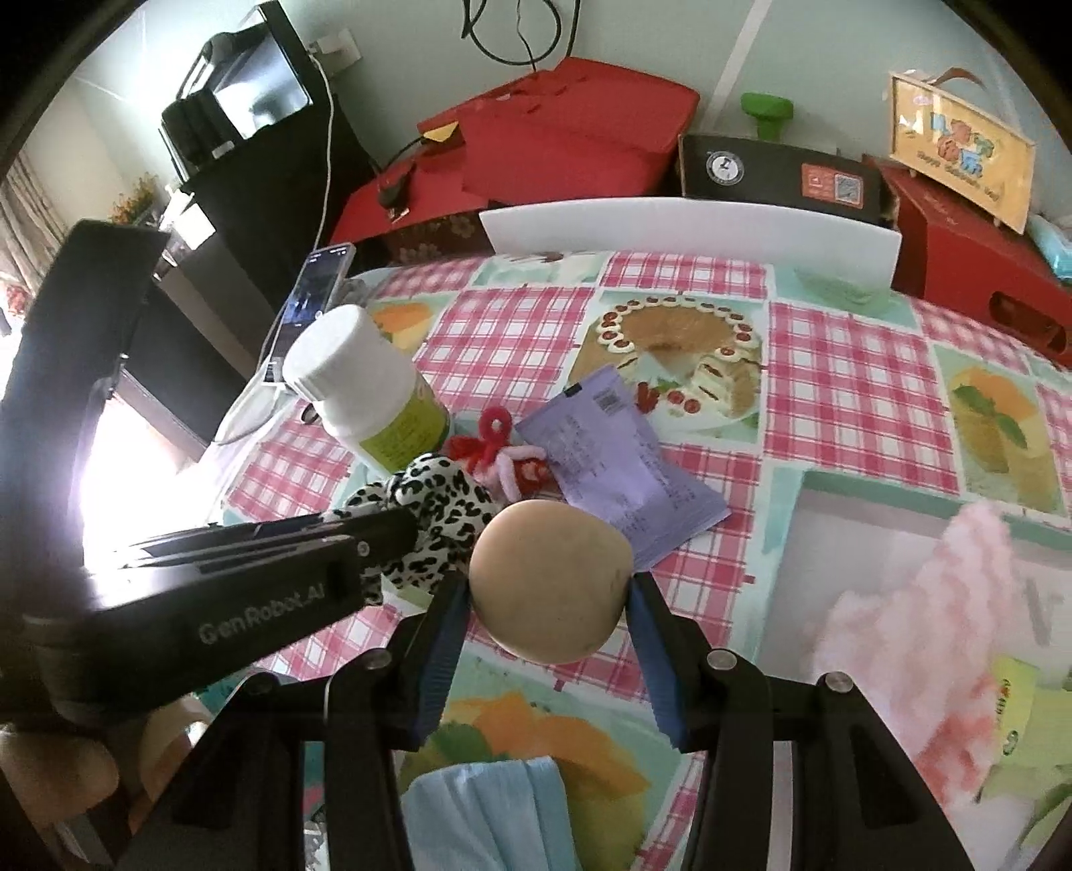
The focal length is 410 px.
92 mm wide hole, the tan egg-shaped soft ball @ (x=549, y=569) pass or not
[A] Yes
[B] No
[A] Yes
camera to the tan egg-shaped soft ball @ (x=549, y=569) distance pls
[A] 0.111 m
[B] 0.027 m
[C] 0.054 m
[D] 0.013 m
[A] 0.111 m
